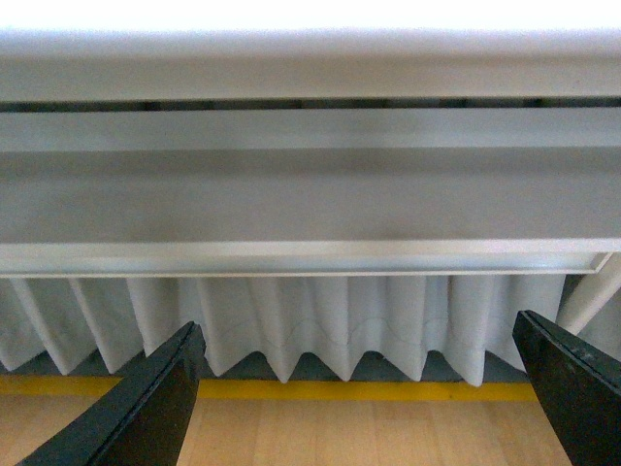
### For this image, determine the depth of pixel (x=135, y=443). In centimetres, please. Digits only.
6.9

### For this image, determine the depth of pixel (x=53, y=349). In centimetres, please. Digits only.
78.9

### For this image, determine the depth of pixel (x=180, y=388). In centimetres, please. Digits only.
8.6

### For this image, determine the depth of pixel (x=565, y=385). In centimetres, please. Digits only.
8.1

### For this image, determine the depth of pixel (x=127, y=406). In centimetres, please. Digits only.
6.9

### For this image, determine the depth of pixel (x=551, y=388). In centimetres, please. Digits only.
8.5

